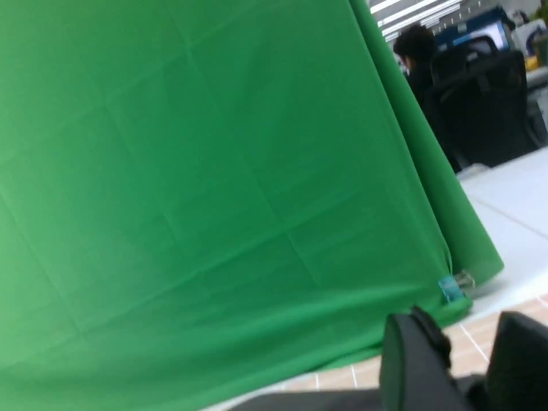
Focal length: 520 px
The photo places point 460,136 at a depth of 207.1 cm.
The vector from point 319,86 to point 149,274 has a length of 33.3 cm.
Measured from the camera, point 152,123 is 66.4 cm away.
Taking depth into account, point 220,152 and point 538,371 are 59.7 cm apart.
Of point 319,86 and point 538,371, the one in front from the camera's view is point 538,371.
